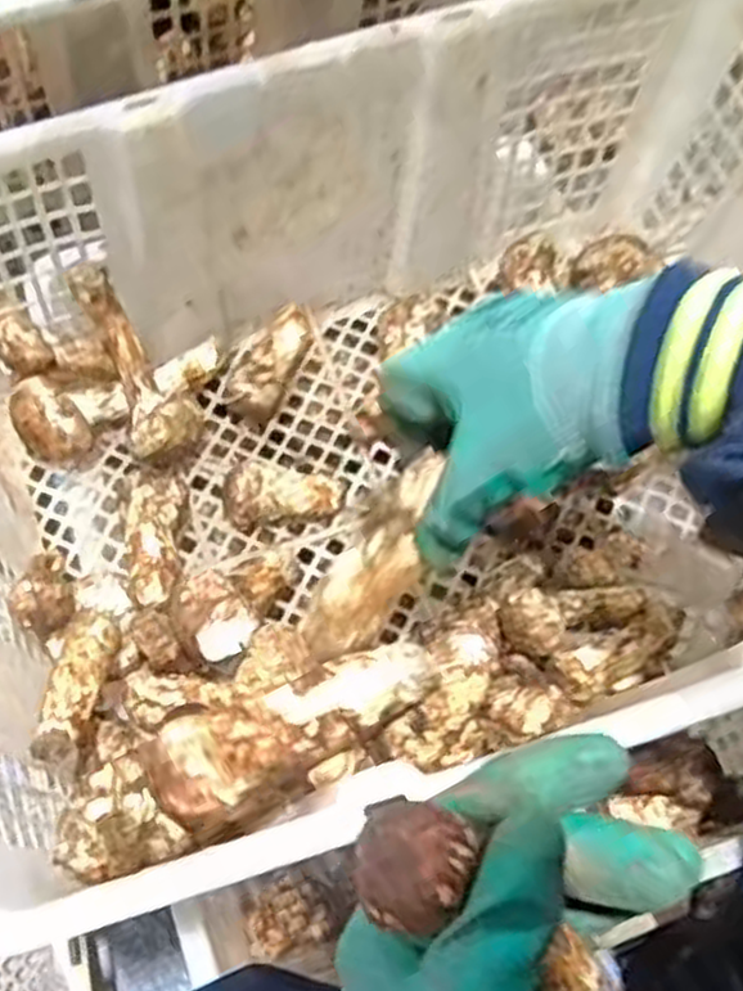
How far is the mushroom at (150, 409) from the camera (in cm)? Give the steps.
Edges: (93, 263), (169, 465)
Physical size ≈ 12.0 cm
Size in the image = √((169 - 93)² + (465 - 263)²) = 216 px
Focal length ≈ 970 px
Distance = focal length × physical size / size in the image = 970 × 12.0 / 216 = 53.9 cm
